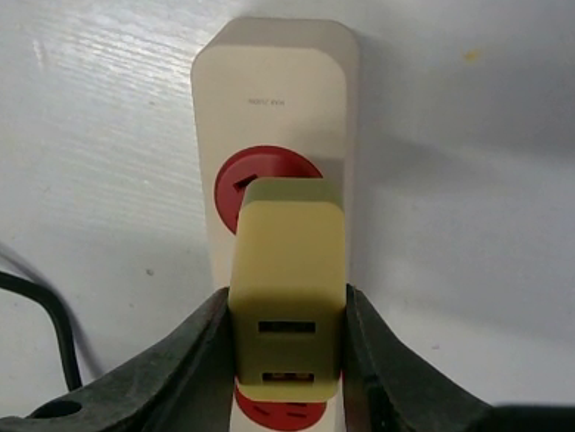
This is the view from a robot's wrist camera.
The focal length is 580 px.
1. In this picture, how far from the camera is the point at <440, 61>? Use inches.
7.0 inches
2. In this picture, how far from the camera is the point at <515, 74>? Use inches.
6.9 inches
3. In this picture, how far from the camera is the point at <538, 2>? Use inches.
6.5 inches
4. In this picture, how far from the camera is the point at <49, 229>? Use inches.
9.6 inches
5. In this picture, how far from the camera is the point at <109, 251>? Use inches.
9.6 inches
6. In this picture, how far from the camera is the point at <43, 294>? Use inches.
10.2 inches
